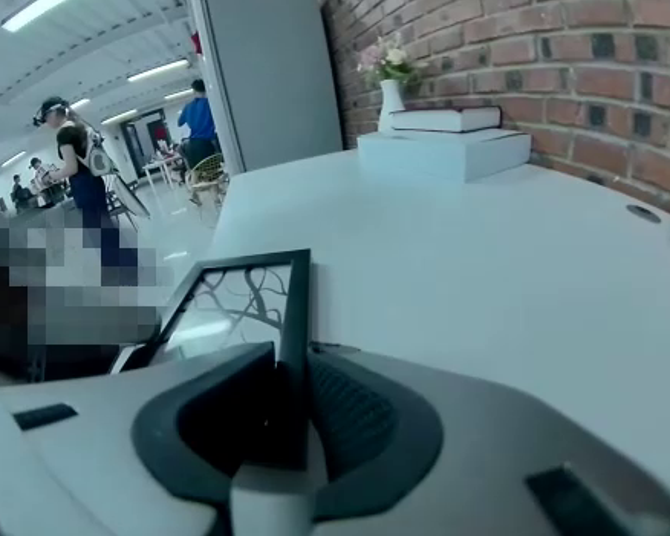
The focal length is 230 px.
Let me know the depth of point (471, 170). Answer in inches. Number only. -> 12.9
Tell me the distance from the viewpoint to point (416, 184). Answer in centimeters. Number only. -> 36.0
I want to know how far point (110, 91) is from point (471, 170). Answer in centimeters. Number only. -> 513.4
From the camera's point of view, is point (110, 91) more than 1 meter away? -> Yep.
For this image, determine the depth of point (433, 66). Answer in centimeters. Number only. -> 48.4
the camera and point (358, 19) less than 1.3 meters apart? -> Yep.
